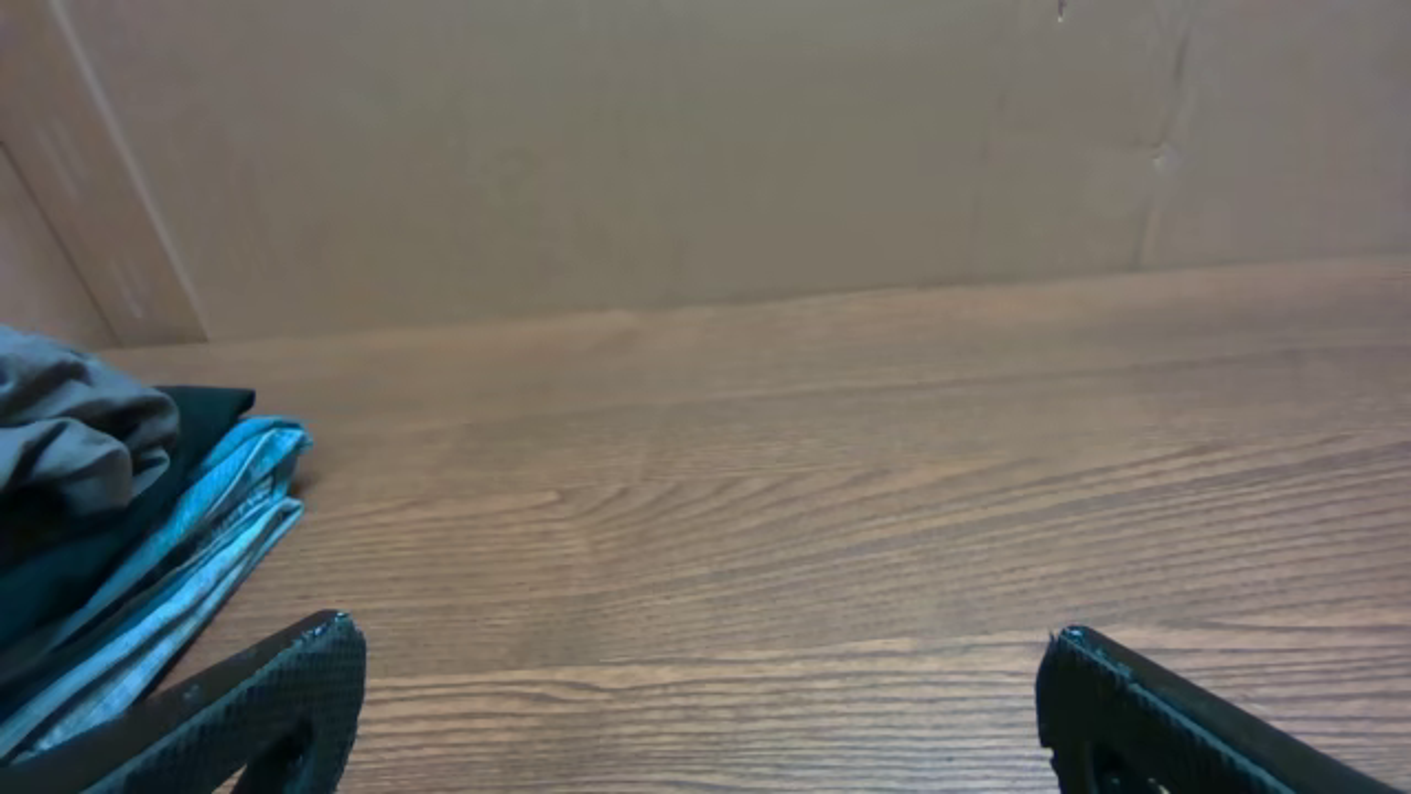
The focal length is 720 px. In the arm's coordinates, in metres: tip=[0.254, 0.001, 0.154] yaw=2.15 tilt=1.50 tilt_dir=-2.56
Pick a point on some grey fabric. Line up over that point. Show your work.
Grey fabric: pixel (91, 426)
Where the gripper would land: below the image
Offset right in the image ≈ -0.247 m
Offset up in the image ≈ 0.170 m
Image right, in the arm's axes = (cos(yaw), sin(yaw)) = (cos(2.15), sin(2.15)) = (-0.547, 0.837)
Image up, in the arm's axes = (-sin(yaw), cos(yaw)) = (-0.837, -0.547)
Move = offset right × image right + offset up × image up = -0.247 × (-0.547, 0.837) + 0.170 × (-0.837, -0.547) = (-0.007, -0.300) m
Target = tip + move = (0.254, 0.001) + (-0.007, -0.300) = (0.247, -0.299) m
Length of the move = √((-0.007)² + (-0.300)²) = 0.300 m
Already lined up (within 0.02 m)? 0.300 ≥ 0.02, so no
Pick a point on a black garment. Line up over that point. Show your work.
Black garment: pixel (51, 581)
Where the gripper would land: below the image
Offset right in the image ≈ -0.248 m
Offset up in the image ≈ 0.127 m
Image right, in the arm's axes = (cos(yaw), sin(yaw)) = (cos(2.15), sin(2.15)) = (-0.547, 0.837)
Image up, in the arm's axes = (-sin(yaw), cos(yaw)) = (-0.837, -0.547)
Move = offset right × image right + offset up × image up = -0.248 × (-0.547, 0.837) + 0.127 × (-0.837, -0.547) = (0.029, -0.277) m
Target = tip + move = (0.254, 0.001) + (0.029, -0.277) = (0.283, -0.276) m
Length of the move = √(0.029² + (-0.277)²) = 0.279 m
Already lined up (within 0.02 m)? 0.279 ≥ 0.02, so no
